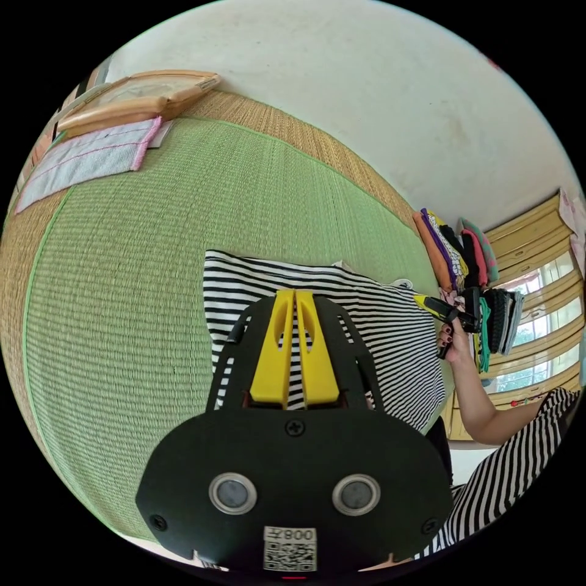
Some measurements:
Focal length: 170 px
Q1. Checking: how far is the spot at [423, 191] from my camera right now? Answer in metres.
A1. 0.88

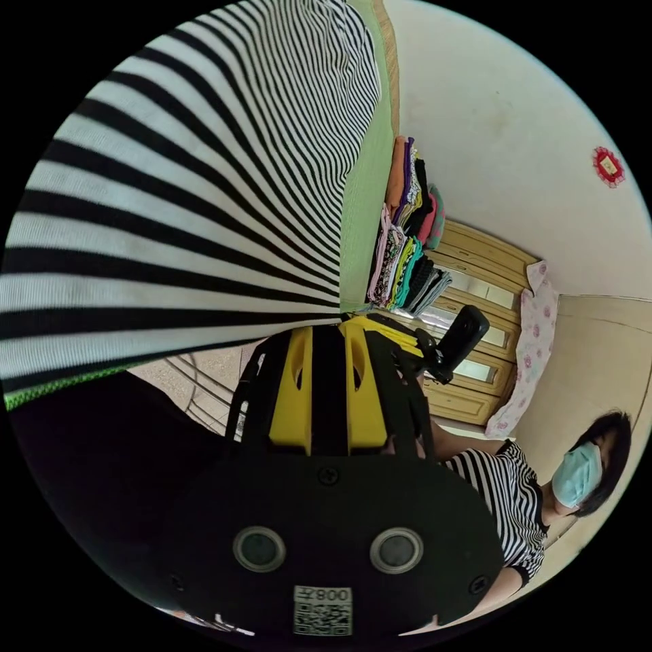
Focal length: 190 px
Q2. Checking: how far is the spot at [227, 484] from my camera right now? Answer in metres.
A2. 0.04

